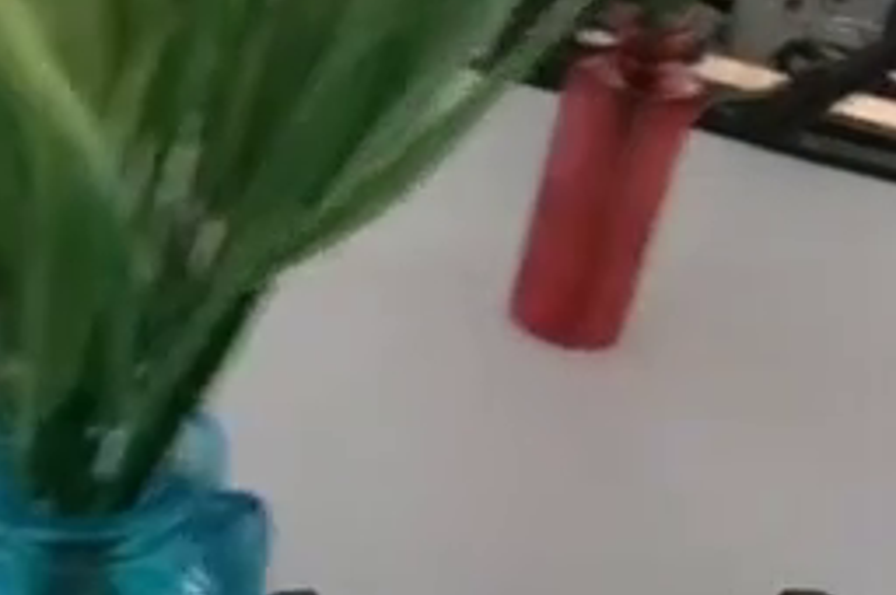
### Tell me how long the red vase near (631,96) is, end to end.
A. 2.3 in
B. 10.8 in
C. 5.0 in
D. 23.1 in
C.

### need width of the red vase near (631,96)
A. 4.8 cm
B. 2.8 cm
A.

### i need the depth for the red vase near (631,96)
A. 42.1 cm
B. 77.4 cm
A.

